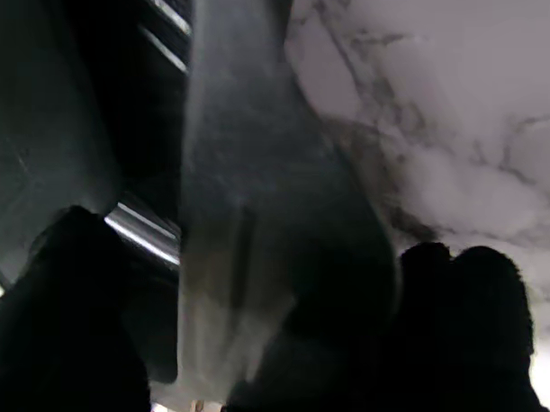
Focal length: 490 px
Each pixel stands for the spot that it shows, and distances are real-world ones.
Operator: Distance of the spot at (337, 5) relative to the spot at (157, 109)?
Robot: 0.06 m.
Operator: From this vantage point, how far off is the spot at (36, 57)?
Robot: 0.12 m.
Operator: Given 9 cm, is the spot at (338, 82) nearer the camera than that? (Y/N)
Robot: N.
